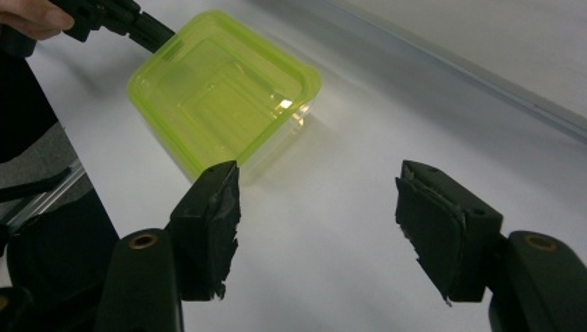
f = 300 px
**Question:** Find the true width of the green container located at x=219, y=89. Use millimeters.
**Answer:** 113 millimeters.

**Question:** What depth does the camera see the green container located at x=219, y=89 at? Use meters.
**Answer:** 0.285 meters.

